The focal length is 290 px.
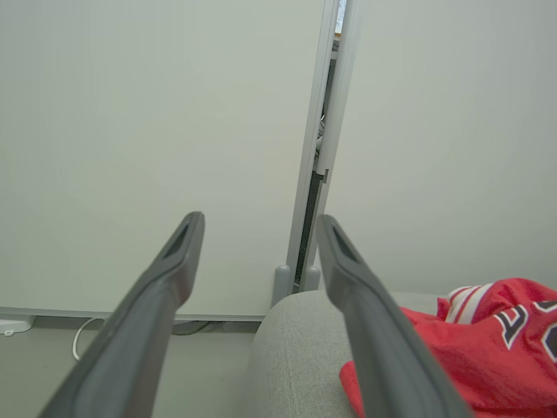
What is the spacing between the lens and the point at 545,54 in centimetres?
62.8

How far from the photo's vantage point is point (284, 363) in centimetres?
34.8

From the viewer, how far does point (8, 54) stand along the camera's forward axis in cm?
49.4

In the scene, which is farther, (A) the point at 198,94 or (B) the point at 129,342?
(A) the point at 198,94

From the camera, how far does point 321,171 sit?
0.666 metres

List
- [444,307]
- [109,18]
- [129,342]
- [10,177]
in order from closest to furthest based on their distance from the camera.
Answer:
1. [129,342]
2. [444,307]
3. [109,18]
4. [10,177]

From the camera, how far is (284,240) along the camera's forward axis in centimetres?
71.4

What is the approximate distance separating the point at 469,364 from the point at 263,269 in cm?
55.8

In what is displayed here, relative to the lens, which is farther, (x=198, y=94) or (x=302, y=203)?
(x=302, y=203)

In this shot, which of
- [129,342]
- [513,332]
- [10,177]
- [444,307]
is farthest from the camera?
[10,177]

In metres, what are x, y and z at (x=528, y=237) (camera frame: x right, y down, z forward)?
(0.691, 0.080, 0.804)

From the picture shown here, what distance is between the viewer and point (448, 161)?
0.691 metres

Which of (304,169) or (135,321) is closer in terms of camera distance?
(135,321)

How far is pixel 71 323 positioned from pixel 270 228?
0.629m

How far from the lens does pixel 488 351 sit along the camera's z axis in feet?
0.689

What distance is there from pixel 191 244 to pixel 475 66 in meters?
0.766

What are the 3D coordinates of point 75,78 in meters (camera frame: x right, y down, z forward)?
(-0.401, -0.257, 0.527)

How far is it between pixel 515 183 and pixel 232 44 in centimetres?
76.0

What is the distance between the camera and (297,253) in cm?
73.6

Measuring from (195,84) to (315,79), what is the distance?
0.808 feet

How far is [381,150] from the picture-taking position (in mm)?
661

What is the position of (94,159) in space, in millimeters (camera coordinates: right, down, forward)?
(-395, -106, 582)

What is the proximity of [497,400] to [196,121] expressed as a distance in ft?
1.967
